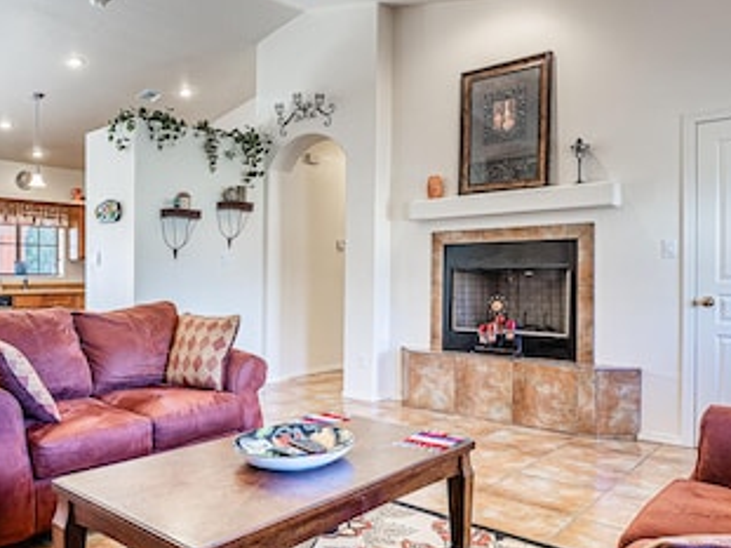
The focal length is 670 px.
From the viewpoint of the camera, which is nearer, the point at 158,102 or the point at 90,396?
the point at 90,396

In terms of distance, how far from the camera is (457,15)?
5.50 metres

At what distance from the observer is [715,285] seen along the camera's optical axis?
4.63 meters

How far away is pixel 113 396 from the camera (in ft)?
10.5

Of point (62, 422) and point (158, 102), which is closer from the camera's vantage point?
point (62, 422)

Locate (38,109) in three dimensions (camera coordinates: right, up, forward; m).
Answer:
(-3.43, 1.73, 6.48)

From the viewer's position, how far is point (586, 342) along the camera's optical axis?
5038 millimetres

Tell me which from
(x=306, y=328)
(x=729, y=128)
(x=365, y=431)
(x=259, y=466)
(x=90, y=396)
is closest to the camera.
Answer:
(x=259, y=466)

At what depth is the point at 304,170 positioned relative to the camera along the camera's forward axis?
692 centimetres

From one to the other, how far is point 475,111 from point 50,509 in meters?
4.21

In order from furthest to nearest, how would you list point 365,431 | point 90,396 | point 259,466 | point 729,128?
point 729,128
point 90,396
point 365,431
point 259,466

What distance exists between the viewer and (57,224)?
8549mm

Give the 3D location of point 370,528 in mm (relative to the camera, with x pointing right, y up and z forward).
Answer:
(-5, -1075, 2916)

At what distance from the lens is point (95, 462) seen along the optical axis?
8.63 ft

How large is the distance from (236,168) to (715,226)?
376 centimetres

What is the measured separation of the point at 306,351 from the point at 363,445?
466cm

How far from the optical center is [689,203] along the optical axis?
4.68 metres

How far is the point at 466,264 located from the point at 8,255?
596 cm

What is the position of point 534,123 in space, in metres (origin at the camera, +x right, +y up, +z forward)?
(1.19, 1.12, 5.15)

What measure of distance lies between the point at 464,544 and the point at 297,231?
184 inches

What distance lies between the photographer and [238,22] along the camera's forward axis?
5.69 meters

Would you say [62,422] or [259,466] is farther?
[62,422]

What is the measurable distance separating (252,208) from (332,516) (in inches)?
184
